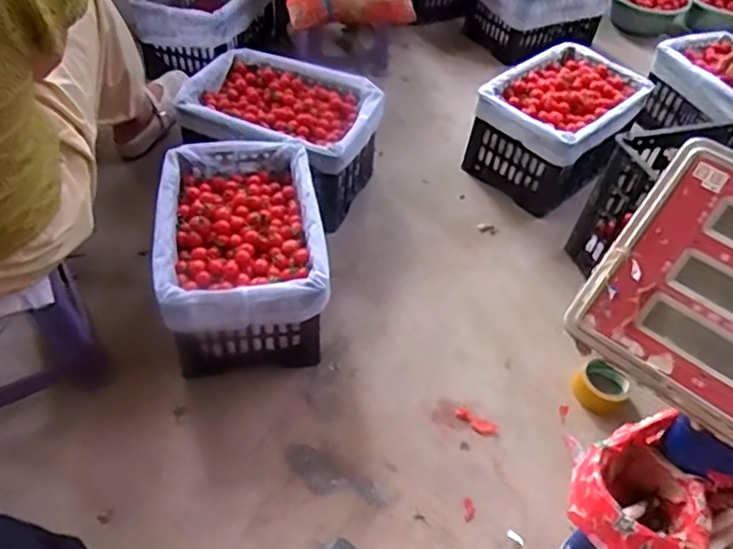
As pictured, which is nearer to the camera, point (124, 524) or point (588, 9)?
point (124, 524)

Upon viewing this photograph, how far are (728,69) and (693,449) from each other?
125.0 centimetres

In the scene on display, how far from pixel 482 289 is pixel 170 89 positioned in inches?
29.38

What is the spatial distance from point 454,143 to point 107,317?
821 mm

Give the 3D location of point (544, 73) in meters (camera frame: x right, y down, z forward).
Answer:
(0.382, -0.432, 1.318)

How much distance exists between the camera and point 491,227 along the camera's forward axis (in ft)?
4.114

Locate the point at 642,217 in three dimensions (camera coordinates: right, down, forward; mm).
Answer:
(174, -36, 388)

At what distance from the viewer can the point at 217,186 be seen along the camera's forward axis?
1.047 metres

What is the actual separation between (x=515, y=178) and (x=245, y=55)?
602 mm

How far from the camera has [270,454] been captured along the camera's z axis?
0.918 meters

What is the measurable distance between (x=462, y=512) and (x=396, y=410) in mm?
188

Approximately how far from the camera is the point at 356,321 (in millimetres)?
1083

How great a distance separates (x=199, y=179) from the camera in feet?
3.486

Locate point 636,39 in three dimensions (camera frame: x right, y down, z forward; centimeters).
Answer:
(78.6, -68.4, 178.8)

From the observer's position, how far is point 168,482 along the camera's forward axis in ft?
2.873

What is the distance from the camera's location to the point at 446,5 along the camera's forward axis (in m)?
1.682

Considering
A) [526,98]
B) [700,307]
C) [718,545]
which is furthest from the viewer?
[526,98]

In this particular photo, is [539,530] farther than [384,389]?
No

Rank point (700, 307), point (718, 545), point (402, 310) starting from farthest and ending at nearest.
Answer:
1. point (402, 310)
2. point (718, 545)
3. point (700, 307)

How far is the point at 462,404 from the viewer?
100.2 centimetres

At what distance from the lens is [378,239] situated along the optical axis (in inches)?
48.31

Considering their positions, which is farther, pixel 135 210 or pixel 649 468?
pixel 135 210

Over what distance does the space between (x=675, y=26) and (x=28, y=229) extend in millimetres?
1786
